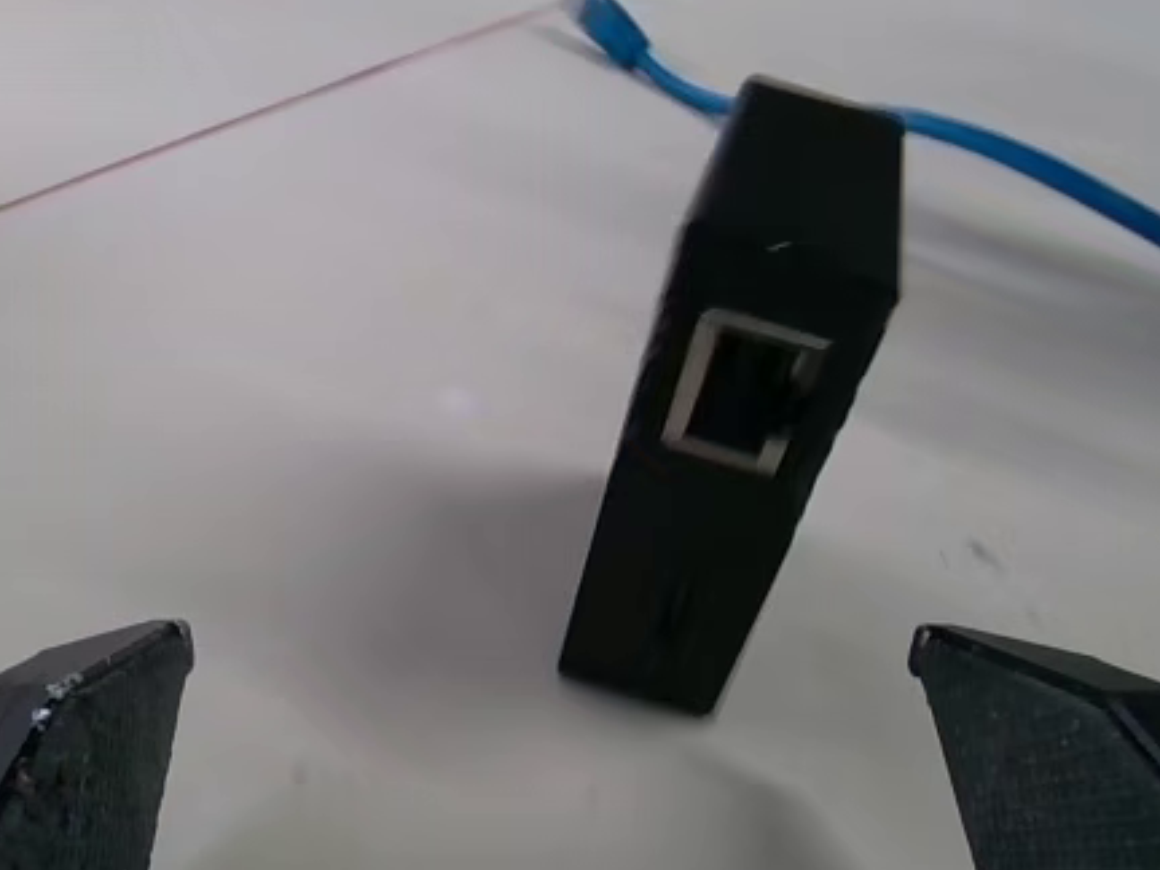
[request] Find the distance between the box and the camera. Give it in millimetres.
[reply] 103
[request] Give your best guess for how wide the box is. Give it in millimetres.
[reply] 20
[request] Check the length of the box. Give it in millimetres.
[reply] 73
